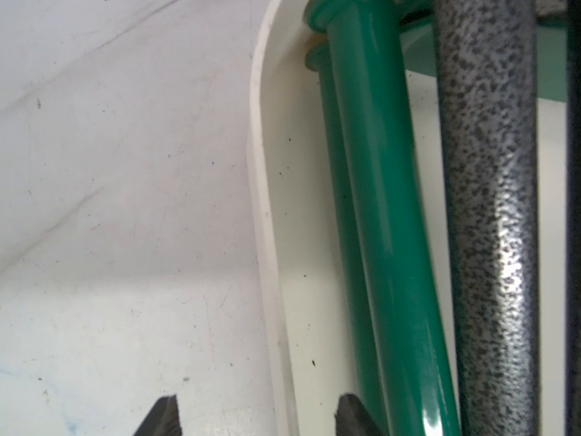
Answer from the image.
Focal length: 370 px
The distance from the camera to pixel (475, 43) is ten centimetres.
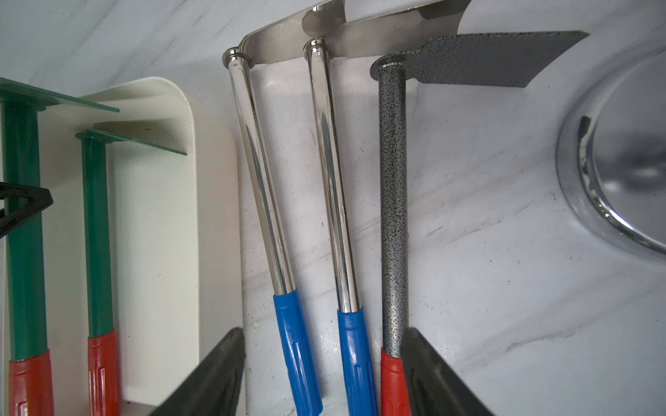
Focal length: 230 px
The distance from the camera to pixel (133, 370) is twenty-nine centimetres.
